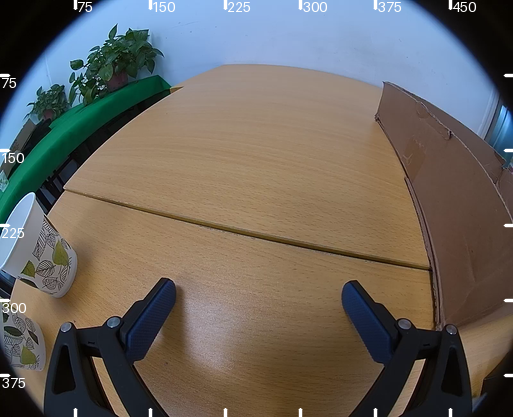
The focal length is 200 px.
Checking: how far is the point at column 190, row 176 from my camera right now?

I'd say 16.5 cm.

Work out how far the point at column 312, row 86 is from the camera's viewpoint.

Around 36.5 cm.

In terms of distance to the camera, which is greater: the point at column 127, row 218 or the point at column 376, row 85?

The point at column 376, row 85, I'd say.

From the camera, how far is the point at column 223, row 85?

That's 35.4 cm.

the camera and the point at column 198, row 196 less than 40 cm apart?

yes

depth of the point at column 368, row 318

Around 6.7 cm.

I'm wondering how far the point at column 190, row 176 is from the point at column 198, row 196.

~2.8 cm

